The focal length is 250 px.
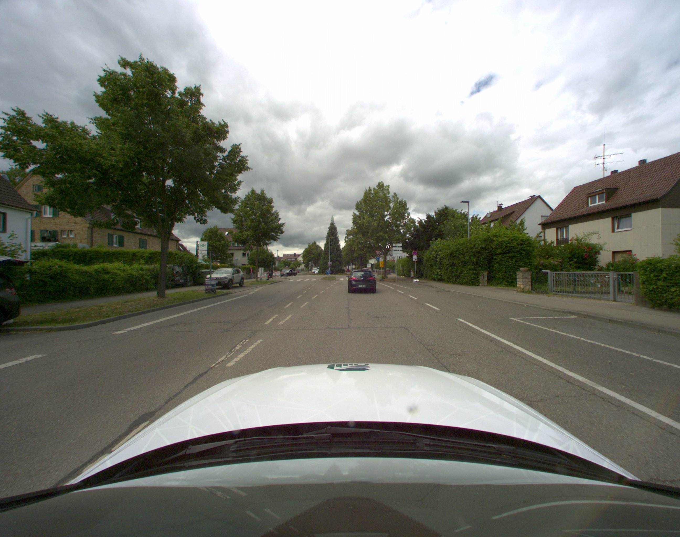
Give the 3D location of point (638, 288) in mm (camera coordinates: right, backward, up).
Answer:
(9191, -7973, -674)

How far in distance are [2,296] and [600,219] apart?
1399 inches

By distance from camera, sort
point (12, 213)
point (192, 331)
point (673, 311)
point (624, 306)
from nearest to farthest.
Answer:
point (192, 331)
point (673, 311)
point (624, 306)
point (12, 213)

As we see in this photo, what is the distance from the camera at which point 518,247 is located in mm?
16728

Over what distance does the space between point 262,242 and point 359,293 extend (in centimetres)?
1759

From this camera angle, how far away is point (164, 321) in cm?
777

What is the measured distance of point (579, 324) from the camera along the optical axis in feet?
21.1

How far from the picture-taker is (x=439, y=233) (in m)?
27.3

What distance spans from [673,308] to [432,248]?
16.5 m

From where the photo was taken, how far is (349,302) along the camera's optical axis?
444 inches

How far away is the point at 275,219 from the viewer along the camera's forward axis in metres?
29.0

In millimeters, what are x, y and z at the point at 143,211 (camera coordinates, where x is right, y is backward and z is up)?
(-9725, -12309, 2637)

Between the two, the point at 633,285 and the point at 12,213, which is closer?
the point at 633,285

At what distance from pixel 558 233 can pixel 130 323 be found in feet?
114

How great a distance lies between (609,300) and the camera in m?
9.98

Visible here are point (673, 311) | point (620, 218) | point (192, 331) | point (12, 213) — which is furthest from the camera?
point (620, 218)

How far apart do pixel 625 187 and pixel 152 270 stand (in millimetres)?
38836

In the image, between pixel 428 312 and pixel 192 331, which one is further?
pixel 428 312

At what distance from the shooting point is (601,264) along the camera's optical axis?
22.3 m

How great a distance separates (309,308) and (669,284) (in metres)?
10.8

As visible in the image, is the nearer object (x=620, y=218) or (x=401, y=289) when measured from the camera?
(x=401, y=289)

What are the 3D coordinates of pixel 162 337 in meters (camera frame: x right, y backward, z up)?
(-4.18, -5.83, -1.60)

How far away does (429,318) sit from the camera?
7490 mm
